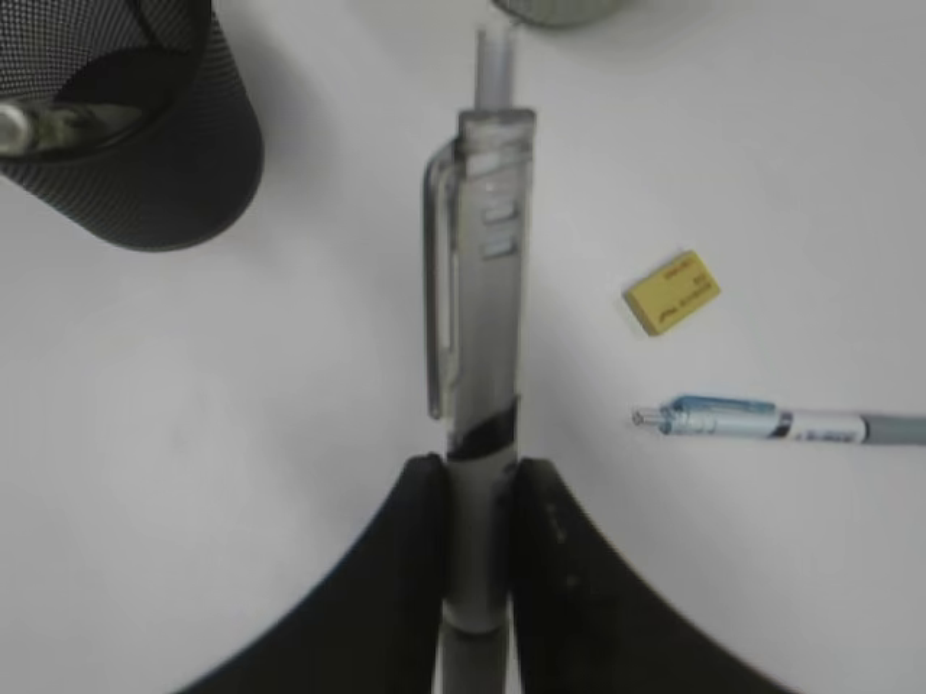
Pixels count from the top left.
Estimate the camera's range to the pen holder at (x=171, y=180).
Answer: Depth: 21.2 centimeters.
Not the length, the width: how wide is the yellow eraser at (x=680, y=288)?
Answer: Close to 2.1 centimeters.
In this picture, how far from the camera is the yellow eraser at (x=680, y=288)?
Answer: That's 27.7 centimeters.
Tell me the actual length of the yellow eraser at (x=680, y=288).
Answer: About 3.4 centimeters, I think.
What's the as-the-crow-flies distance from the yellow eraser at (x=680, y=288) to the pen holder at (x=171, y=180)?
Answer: Roughly 18.5 centimeters in a straight line.
